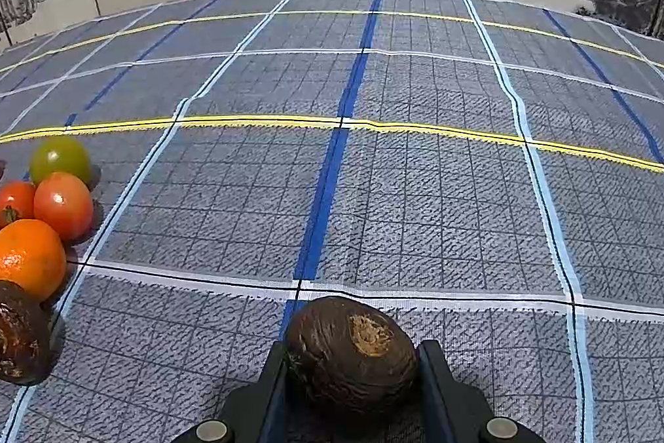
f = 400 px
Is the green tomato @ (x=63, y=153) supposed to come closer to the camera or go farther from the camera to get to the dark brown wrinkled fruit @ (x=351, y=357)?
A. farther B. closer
B
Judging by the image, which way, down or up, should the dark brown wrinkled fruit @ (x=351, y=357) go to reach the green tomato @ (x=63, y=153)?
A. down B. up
B
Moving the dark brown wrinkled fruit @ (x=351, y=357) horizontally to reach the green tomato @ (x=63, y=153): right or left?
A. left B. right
A
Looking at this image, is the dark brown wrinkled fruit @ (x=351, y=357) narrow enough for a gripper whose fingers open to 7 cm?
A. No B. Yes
B
